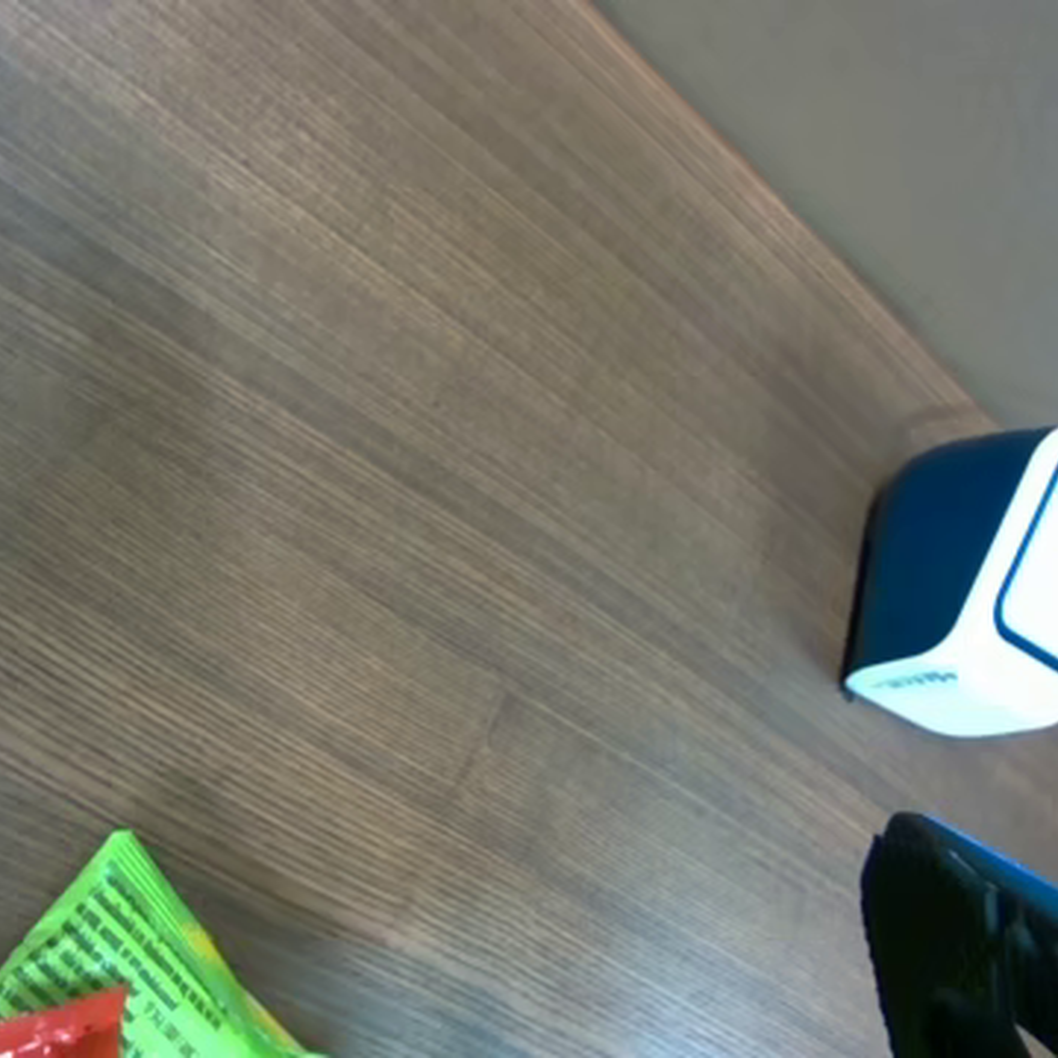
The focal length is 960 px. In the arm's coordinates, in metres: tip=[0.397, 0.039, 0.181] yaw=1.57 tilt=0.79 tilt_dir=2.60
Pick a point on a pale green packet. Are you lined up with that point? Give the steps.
Pale green packet: at (116, 936)
Where the gripper would land, going straight down: (70, 775)
Gap right in the picture ≈ 0.008 m
Gap up in the picture ≈ -0.036 m
Picture right, in the arm's axes = (cos(yaw), sin(yaw)) = (cos(1.57), sin(1.57)) = (0.001, 1.000)
Picture up, in the arm's axes = (-sin(yaw), cos(yaw)) = (-1.000, 0.001)
Move = gap right × picture right + gap up × picture up = 0.008 × (0.001, 1.000) + (-0.036) × (-1.000, 0.001) = (0.036, 0.008) m
Target = tip + move = (0.397, 0.039) + (0.036, 0.008) = (0.433, 0.047) m
Length of the move = √(0.036² + 0.008²) = 0.037 m
Lined up (within 0.02 m)? 0.037 ≥ 0.02, so no
